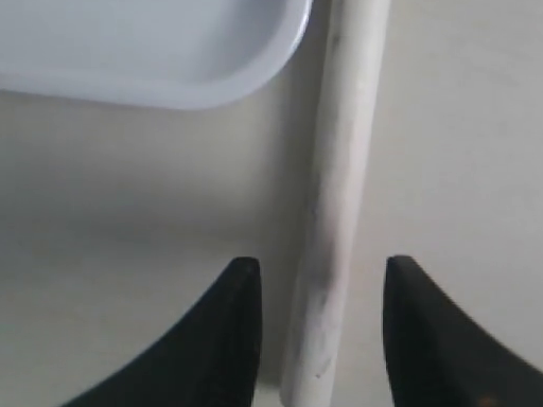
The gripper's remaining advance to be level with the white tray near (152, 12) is 3.5 cm.
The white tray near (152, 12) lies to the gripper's left.
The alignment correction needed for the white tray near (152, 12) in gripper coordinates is 4.3 cm to the left and 6.0 cm up.
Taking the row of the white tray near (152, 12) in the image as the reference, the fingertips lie below it.
